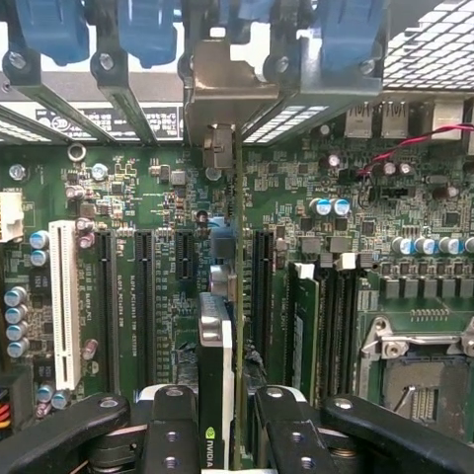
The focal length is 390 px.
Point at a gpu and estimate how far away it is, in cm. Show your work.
Location: (215, 364)
Edge pixels: (198, 380), (233, 379)
Span in the image = √((233 - 198)² + (380 - 379)²) = 35 px
Physical span ≈ 1.2 cm
Distance = focal length × physical span / span in the image = 390 × 1.2 / 35 = 13.4 cm
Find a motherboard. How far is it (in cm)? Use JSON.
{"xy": [169, 189], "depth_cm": 20.2}
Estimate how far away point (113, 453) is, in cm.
8.9
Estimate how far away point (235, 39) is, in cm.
9.1
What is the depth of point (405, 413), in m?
0.219
